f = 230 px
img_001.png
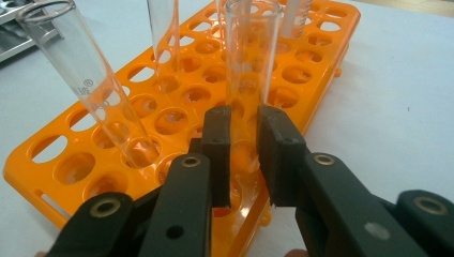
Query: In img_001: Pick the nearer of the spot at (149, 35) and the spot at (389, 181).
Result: the spot at (389, 181)
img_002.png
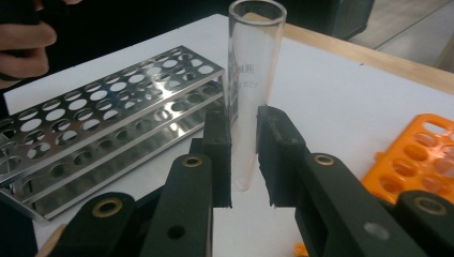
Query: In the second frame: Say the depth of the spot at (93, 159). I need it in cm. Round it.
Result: 24 cm
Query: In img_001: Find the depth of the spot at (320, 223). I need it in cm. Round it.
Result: 7 cm
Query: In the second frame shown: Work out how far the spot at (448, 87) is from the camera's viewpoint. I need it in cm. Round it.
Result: 36 cm
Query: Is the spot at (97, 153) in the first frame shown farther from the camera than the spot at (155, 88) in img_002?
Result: no
